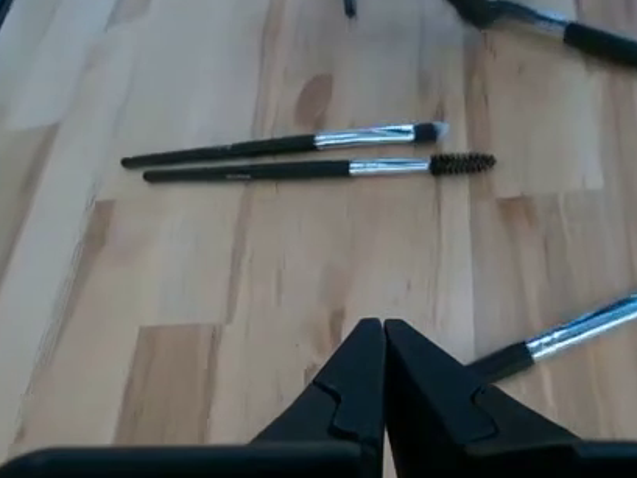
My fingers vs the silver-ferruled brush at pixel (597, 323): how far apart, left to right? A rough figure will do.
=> About 0.06 m to the right, I think.
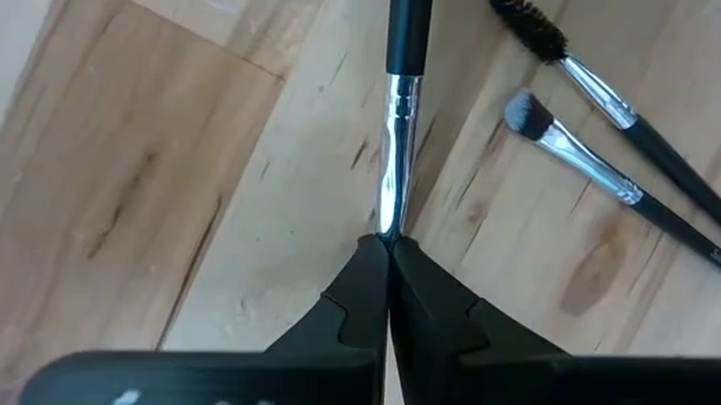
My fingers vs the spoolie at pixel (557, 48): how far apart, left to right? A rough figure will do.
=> About 0.04 m to the right, I think.
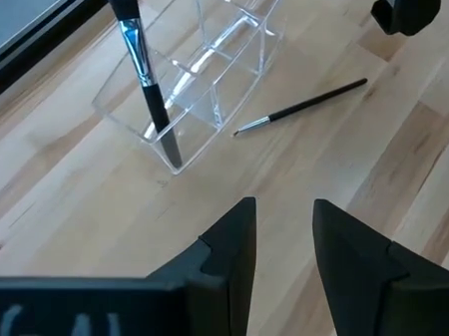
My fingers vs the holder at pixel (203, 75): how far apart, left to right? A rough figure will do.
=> About 0.07 m to the left, I think.
